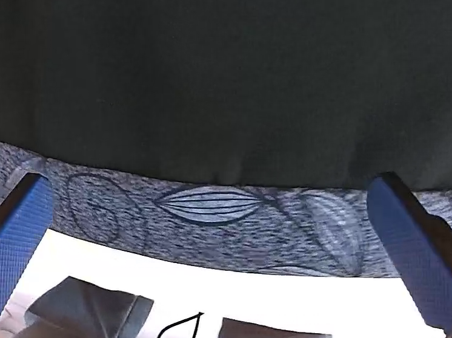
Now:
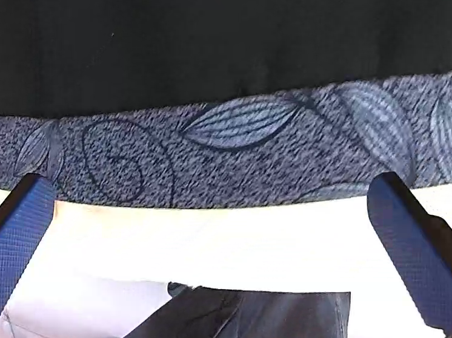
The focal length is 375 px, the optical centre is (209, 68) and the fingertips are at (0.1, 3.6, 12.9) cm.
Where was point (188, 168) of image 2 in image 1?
[159, 229]
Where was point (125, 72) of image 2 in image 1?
[110, 134]
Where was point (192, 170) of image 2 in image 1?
[163, 231]
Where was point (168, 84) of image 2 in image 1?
[149, 154]
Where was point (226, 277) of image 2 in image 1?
[193, 299]
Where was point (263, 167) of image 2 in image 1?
[226, 241]
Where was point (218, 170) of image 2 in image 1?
[186, 236]
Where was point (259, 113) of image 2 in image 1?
[228, 201]
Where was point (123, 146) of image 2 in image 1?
[103, 199]
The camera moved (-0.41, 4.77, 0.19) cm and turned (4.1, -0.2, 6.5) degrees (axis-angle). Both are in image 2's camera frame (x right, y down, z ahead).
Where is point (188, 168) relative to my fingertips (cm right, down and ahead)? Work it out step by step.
Same point in image 1: (159, 229)
Lens distortion: too large to triangulate
Depth ≈ 16.1 cm
Right of the camera = (x − centre x) × depth ÷ focal length = (188 − 209) × 16.1 ÷ 375 = -0.9 cm
Down from the camera = (y − centre y) × depth ÷ focal length = (168 − 68) × 16.1 ÷ 375 = 4.3 cm
Offset = (right, down, depth) − fingertips = (-0.9, 4.3, 16.1) − (0.1, 3.6, 12.9) = (-1.0, 0.7, 3.2) cm
Is that point where the fingertips would close? no
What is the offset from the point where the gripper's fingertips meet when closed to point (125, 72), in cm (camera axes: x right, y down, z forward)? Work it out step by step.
Same point in image 1: (110, 134)
Lens distortion: small
Corrected for the turn = (110, 134) rotated by (-4.1, 0.2, -6.5) degrees = (120, 173)
Disparity in y = 173 − 72 = 101 px
Pixels from centre = 173 − 68 = 105 px
Depth = (focal length × move down − pixels from centre × move ahead) ÷ disparity = (375 × 4.77 − 105 × 0.19) ÷ 101 = (1788.75 − 19.95) ÷ 101 = 1768.8 ÷ 101 = 17.5 cm
Right of the camera = (x − centre x) × depth ÷ focal length = (125 − 209) × 17.5 ÷ 375 = -3.9 cm
Down from the camera = (y − centre y) × depth ÷ focal length = (72 − 68) × 17.5 ÷ 375 = 0.2 cm
Offset = (right, down, depth) − fingertips = (-3.9, 0.2, 17.5) − (0.1, 3.6, 12.9) = (-4.0, -3.4, 4.6) cm
Is that point where the fingertips would close? no
